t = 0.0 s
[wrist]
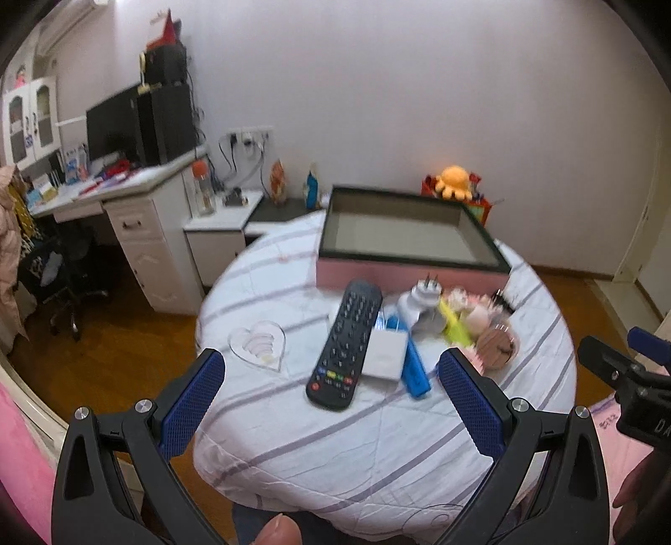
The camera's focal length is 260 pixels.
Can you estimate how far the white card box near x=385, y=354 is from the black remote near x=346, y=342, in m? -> Going straight from the black remote near x=346, y=342 to the white card box near x=385, y=354 covers 0.041m.
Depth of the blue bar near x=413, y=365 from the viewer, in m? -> The distance from the camera to the blue bar near x=413, y=365 comes out to 0.243m.
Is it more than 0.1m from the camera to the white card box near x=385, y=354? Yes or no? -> yes
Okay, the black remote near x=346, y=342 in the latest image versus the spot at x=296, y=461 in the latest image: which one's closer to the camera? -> Between the spot at x=296, y=461 in the latest image and the black remote near x=346, y=342 in the latest image, the nearer to the camera turns out to be the spot at x=296, y=461 in the latest image.
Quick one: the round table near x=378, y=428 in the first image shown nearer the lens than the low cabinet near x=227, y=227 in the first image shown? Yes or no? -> yes
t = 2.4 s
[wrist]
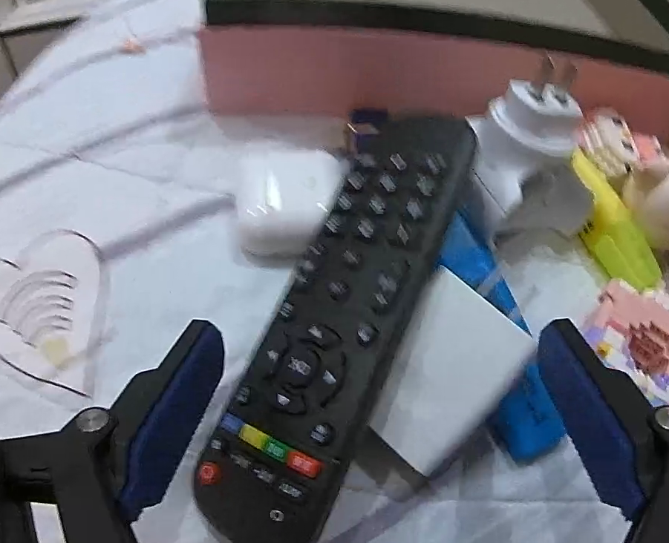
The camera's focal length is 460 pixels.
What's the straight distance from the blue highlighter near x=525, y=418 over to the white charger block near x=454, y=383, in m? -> The blue highlighter near x=525, y=418 and the white charger block near x=454, y=383 sit about 0.036m from each other.
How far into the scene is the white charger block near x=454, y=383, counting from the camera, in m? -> The white charger block near x=454, y=383 lies at roughly 0.116m from the camera.
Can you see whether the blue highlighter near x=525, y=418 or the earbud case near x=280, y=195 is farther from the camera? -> Between the earbud case near x=280, y=195 and the blue highlighter near x=525, y=418, the one that lies farther from the camera is the earbud case.
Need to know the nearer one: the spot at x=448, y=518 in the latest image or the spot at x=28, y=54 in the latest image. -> Measured from the camera, the closer of the spot at x=448, y=518 in the latest image and the spot at x=28, y=54 in the latest image is the spot at x=448, y=518 in the latest image.
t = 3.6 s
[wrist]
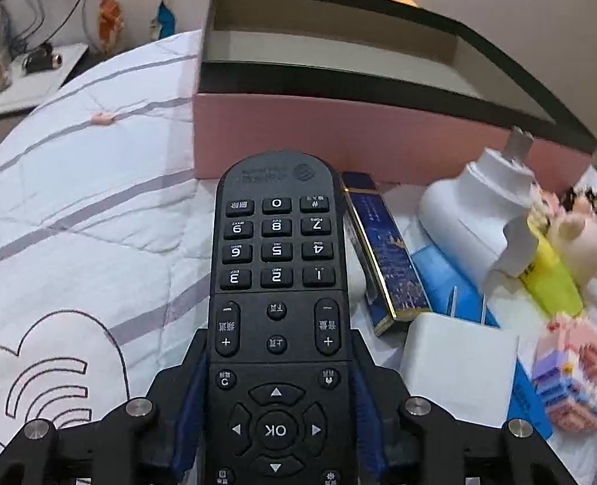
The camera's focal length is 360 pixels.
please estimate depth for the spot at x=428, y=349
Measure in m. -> From where the picture was taken, the spot at x=428, y=349 is about 0.100m away.
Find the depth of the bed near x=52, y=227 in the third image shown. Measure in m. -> The distance from the camera to the bed near x=52, y=227 in the third image shown is 0.128m.
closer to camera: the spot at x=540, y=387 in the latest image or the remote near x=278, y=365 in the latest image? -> Of the remote near x=278, y=365 in the latest image and the spot at x=540, y=387 in the latest image, the one nearer the lens is the remote near x=278, y=365 in the latest image.
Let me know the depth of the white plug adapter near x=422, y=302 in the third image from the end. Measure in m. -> As far as I can tell, the white plug adapter near x=422, y=302 in the third image from the end is 0.278m from the camera.
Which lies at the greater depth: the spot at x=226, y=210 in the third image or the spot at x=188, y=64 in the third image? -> Between the spot at x=226, y=210 in the third image and the spot at x=188, y=64 in the third image, the greater distance from the camera belongs to the spot at x=188, y=64 in the third image.
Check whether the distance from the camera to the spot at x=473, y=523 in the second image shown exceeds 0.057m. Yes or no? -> yes
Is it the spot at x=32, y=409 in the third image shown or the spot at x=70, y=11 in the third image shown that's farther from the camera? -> Checking the spot at x=32, y=409 in the third image shown against the spot at x=70, y=11 in the third image shown, the farther from the camera turns out to be the spot at x=70, y=11 in the third image shown.
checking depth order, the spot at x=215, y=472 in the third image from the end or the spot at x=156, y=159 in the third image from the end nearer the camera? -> Between the spot at x=215, y=472 in the third image from the end and the spot at x=156, y=159 in the third image from the end, the one closer to the camera is the spot at x=215, y=472 in the third image from the end.
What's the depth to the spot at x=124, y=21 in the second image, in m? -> The spot at x=124, y=21 in the second image sits 0.235m from the camera.
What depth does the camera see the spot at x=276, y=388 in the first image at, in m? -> The spot at x=276, y=388 in the first image has a depth from the camera of 0.233m.
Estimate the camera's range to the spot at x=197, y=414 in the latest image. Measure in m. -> The spot at x=197, y=414 in the latest image has a depth from the camera of 0.080m.
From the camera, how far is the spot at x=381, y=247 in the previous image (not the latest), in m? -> The spot at x=381, y=247 in the previous image (not the latest) has a depth from the camera of 0.129m.
